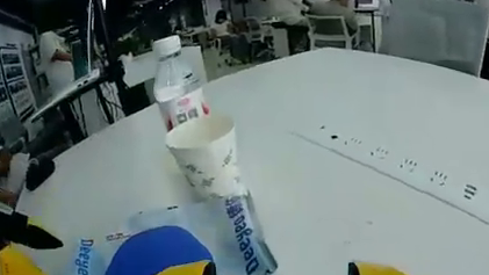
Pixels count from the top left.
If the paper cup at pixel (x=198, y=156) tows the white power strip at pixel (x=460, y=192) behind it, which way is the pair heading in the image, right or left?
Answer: left
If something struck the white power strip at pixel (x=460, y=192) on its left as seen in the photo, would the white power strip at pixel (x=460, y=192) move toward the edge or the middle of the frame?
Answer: the edge
